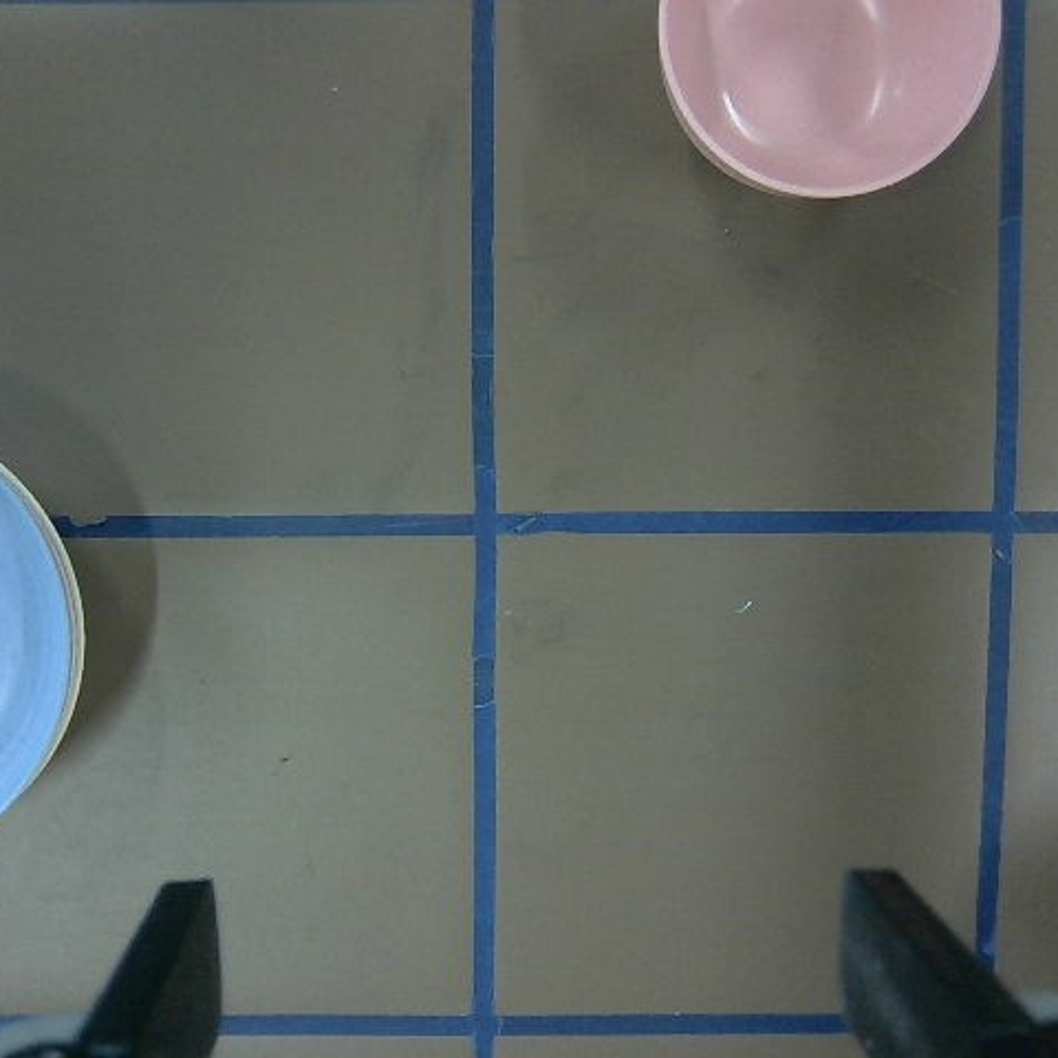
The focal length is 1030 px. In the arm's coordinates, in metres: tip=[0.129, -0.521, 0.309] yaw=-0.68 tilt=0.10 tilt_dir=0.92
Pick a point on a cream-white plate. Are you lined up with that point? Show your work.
Cream-white plate: at (73, 633)
Going straight down, the gripper lands at: (478, 649)
Offset right in the image ≈ -0.178 m
Offset up in the image ≈ 0.014 m
Image right, in the arm's axes = (cos(yaw), sin(yaw)) = (cos(-0.68), sin(-0.68)) = (0.778, -0.629)
Image up, in the arm's axes = (-sin(yaw), cos(yaw)) = (0.629, 0.778)
Move = offset right × image right + offset up × image up = -0.178 × (0.778, -0.629) + 0.014 × (0.629, 0.778) = (-0.130, 0.123) m
New position = tip + move = (0.129, -0.521) + (-0.130, 0.123) = (-0.001, -0.398) m
Distance to move = √((-0.130)² + 0.123²) = 0.179 m
Lined up (within 0.02 m)? 0.179 ≥ 0.02, so no
